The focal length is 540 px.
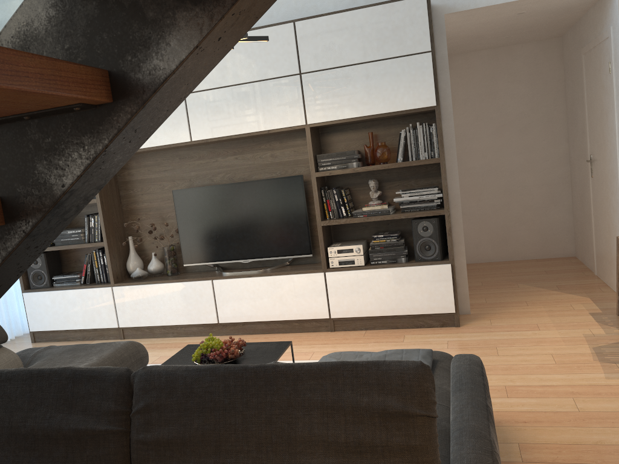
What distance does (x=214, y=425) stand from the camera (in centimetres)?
108

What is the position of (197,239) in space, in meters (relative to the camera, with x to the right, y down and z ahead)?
(-1.00, 0.07, 4.80)

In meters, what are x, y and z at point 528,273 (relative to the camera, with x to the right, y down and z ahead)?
(2.26, 0.43, 5.54)

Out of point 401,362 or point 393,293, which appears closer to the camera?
point 401,362

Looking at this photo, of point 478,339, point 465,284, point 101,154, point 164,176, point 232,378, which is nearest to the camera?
point 101,154

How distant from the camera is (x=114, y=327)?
4931mm

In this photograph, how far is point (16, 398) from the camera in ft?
4.04

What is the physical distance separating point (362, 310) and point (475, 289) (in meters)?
1.47

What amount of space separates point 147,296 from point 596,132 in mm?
4220

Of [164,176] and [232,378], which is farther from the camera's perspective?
[164,176]

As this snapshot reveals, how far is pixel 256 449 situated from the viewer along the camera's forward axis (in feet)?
3.45

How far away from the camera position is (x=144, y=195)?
5.02 meters

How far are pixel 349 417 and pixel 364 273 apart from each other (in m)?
3.26

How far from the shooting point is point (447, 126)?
4.26m

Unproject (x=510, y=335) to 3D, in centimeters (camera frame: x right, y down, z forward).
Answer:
(144, 74, 385)

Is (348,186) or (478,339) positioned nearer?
(478,339)

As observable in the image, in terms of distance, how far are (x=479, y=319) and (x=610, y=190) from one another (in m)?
1.55

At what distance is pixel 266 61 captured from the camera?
4197 millimetres

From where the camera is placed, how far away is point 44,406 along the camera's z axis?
1204 millimetres

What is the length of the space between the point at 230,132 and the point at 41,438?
135 inches

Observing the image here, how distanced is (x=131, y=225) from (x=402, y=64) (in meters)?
2.89

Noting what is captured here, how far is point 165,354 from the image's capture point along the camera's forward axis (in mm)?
4374

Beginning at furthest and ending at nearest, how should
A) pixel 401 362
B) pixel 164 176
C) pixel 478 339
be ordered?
pixel 164 176
pixel 478 339
pixel 401 362
